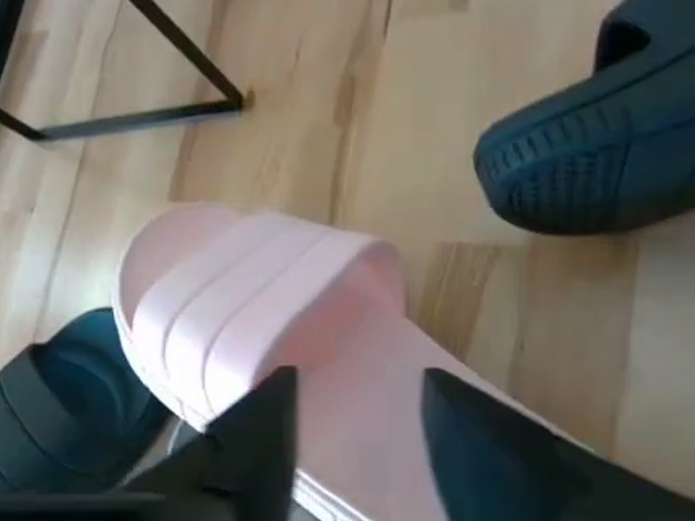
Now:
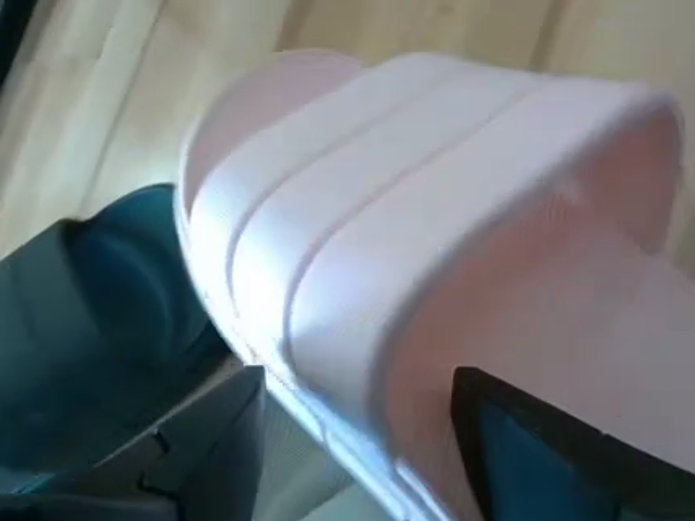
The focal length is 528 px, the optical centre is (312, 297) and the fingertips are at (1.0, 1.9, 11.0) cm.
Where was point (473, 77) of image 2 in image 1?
[293, 228]
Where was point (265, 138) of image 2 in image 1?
[180, 269]
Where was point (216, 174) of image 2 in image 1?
[148, 296]
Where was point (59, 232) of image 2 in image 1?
[29, 355]
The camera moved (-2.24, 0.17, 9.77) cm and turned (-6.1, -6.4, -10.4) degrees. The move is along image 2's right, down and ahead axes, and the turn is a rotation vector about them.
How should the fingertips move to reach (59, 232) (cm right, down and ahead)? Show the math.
Same point in image 1: (29, 355)
Lens distortion: small
Corrected for the turn = (29, 355) rotated by (6.1, 6.4, 10.4) degrees = (100, 253)
Shift in x = 100 - 59 = 41 px
Pixels from centre = 100 - 312 = -212 px
Depth = (focal length · move right - pixels from centre · move ahead) / shift = (528 · (-2.24) - (-212) · 9.77) / 41 = (-1182.72 - (-2071.24)) / 41 = 888.52 / 41 = 21.7 cm
Right of the camera = (x - centre x) · depth / focal length = (59 - 312) · 21.7 / 528 = -10.4 cm
Down from the camera = (y - centre y) · depth / focal length = (232 - 297) · 21.7 / 528 = -2.7 cm
Offset = (right, down, depth) - fingertips = (-10.4, -2.7, 21.7) - (1.0, 1.9, 11.0) = (-11.4, -4.6, 10.7) cm
Between the fingers? no
